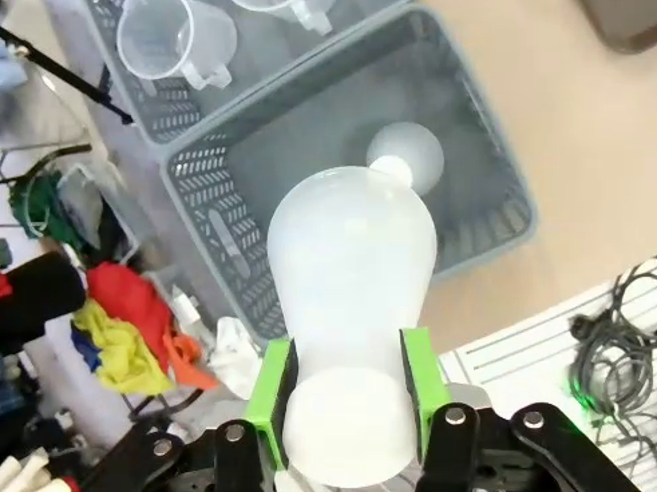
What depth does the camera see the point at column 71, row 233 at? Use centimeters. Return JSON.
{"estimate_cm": 160.4}

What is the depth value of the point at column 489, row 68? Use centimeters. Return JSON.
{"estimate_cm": 48.0}

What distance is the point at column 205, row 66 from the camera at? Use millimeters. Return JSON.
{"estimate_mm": 484}

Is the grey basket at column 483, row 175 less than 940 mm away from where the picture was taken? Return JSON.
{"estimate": true}

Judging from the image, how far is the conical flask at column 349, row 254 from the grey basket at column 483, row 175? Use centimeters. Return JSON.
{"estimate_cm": 37.3}

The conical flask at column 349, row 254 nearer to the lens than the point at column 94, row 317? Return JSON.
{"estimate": true}

